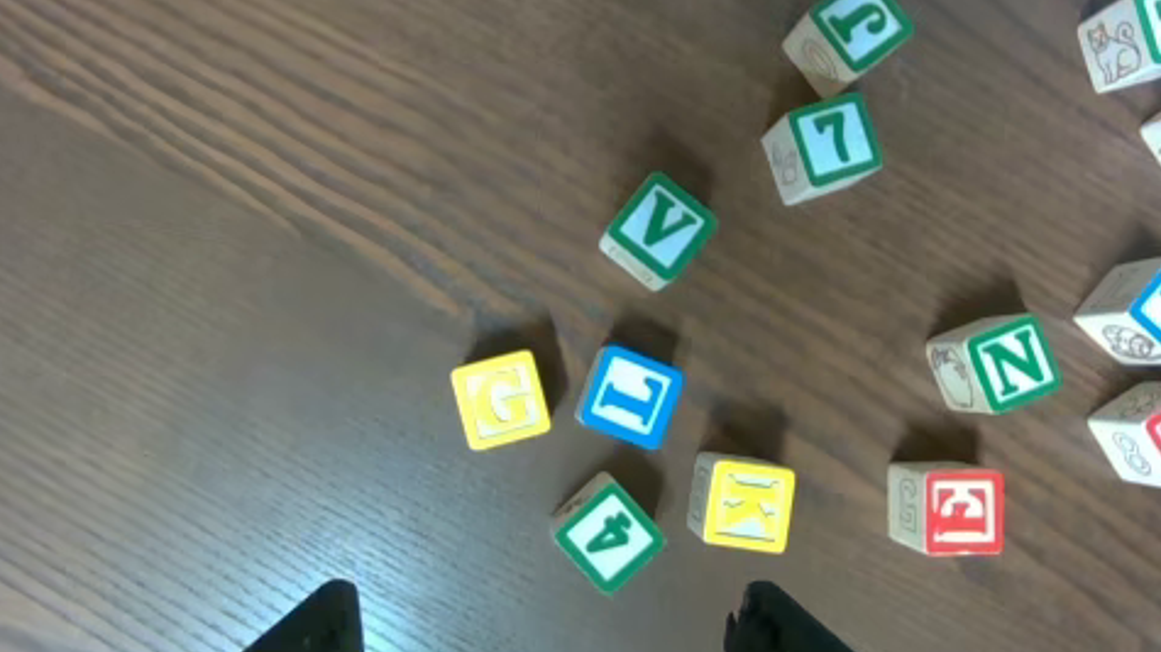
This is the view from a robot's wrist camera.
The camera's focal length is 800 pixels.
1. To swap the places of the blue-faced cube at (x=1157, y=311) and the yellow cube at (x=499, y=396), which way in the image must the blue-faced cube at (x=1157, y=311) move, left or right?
Left.
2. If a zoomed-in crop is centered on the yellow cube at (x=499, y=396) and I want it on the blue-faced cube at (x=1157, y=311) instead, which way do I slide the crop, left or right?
Right.
